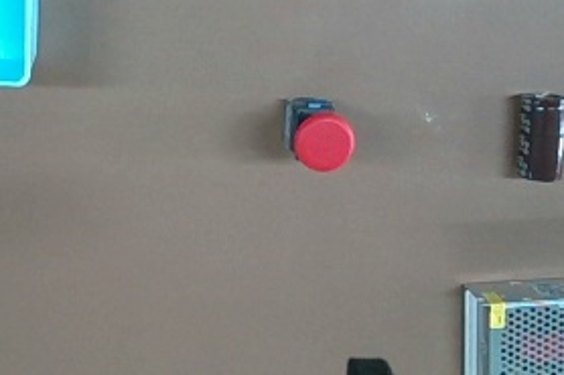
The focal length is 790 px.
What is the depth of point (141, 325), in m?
0.600
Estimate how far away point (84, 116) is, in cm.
57.8
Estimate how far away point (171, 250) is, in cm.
59.3
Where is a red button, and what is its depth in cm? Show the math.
Position in the image: (327, 136)
Edges: (295, 141), (354, 141)
Size in pixels = 354 - 295 = 59 px
Actual size ≈ 3.8 cm
Depth = focal length * actual size / size in pixels = 790 * 3.8 / 59 = 50.9 cm
